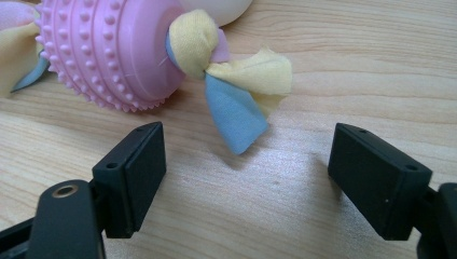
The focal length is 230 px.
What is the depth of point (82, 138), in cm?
10.9
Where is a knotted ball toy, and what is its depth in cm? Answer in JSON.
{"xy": [126, 45], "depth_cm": 7.5}
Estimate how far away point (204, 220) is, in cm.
9.2
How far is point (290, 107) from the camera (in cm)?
11.8
